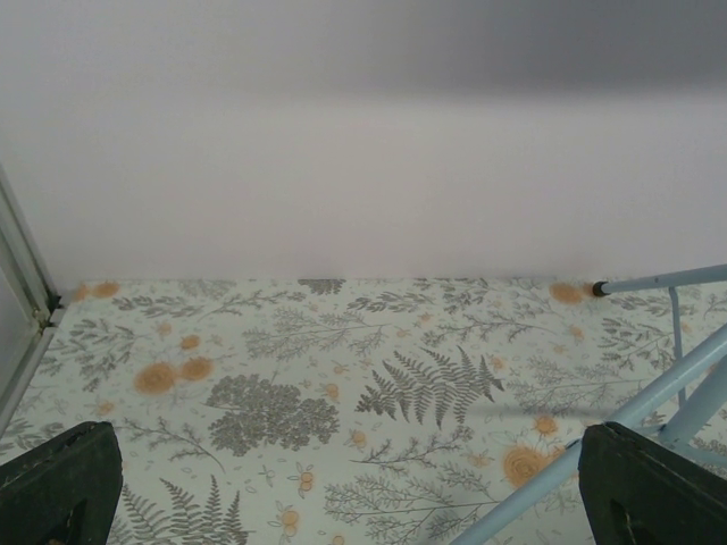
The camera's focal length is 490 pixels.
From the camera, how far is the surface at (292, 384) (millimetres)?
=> Roughly 495mm from the viewpoint.
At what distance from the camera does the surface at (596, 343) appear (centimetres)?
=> About 57.2cm from the camera.
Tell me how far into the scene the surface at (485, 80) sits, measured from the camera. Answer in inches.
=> Estimated at 18.7in.
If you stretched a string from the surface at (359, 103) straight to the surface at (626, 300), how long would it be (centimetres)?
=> It comes to 42.1cm.
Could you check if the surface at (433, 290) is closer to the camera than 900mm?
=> Yes.
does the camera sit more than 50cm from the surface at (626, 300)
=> Yes.
